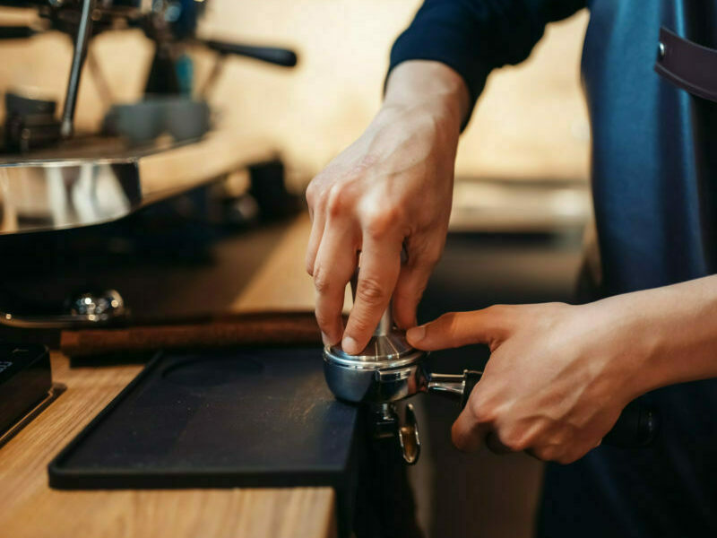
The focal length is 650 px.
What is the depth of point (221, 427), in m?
0.424
